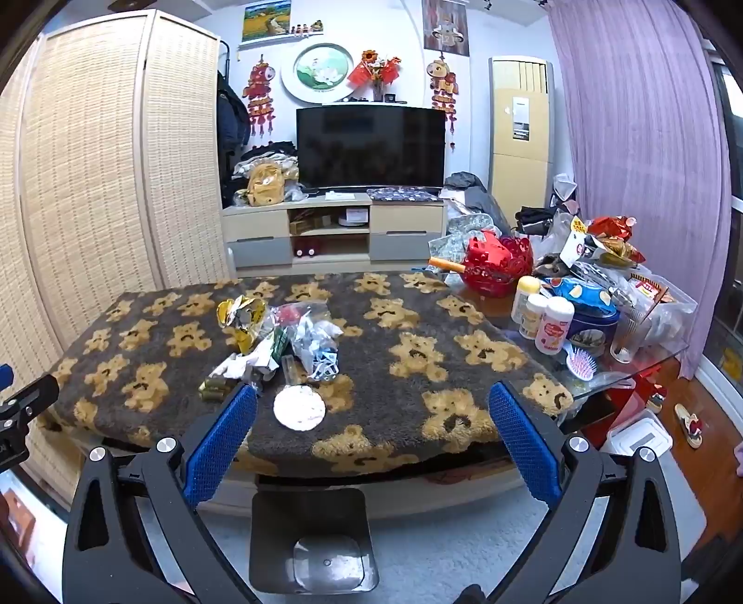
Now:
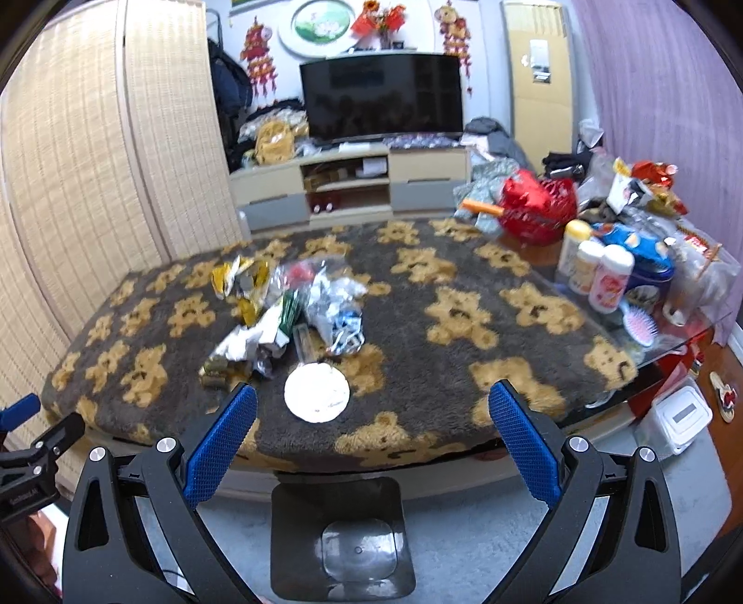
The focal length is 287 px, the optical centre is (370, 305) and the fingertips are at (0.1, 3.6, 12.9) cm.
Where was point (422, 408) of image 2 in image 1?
[382, 423]
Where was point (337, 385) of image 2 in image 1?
[315, 404]
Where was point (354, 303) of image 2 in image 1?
[331, 341]
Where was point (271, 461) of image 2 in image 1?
[257, 463]
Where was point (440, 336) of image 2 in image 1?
[400, 371]
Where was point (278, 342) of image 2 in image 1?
[270, 366]
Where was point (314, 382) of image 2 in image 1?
[296, 400]
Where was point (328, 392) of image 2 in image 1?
[307, 409]
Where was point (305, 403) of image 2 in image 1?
[289, 415]
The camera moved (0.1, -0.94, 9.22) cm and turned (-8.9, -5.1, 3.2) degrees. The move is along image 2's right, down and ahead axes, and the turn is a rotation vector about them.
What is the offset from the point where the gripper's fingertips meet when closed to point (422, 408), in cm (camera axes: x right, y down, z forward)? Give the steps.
Same point in image 1: (382, 423)
Lens distortion: too large to triangulate
Depth by eye ≈ 28.0 cm
Right of the camera ≈ 5.4 cm
Down from the camera ≈ 10.6 cm
From the fingertips = (right, down, depth) − fingertips = (5.4, 10.6, 28.0) − (0.1, 3.6, 12.9) = (5.3, 7.0, 15.1) cm
Between the fingers? no
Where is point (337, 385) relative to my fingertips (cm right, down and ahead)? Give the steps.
Same point in image 1: (315, 404)
Lens distortion: too large to triangulate
Depth by eye ≈ 30.7 cm
Right of the camera ≈ -3.6 cm
Down from the camera ≈ 8.9 cm
From the fingertips = (right, down, depth) − fingertips = (-3.6, 8.9, 30.7) − (0.1, 3.6, 12.9) = (-3.7, 5.3, 17.8) cm
Between the fingers? no
